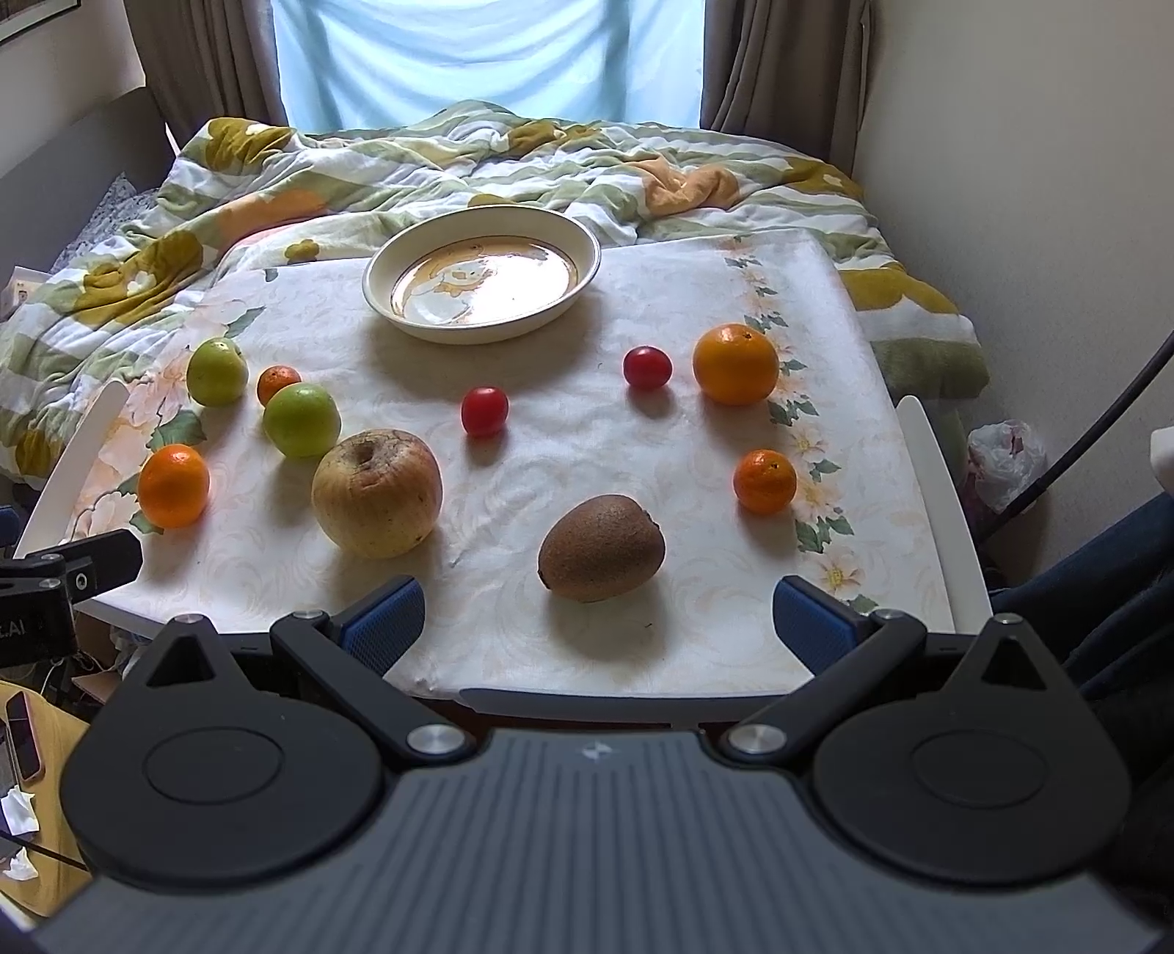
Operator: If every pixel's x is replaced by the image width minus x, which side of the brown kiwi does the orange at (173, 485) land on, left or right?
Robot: right
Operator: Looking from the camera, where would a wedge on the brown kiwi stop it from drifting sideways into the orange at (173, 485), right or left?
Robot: left
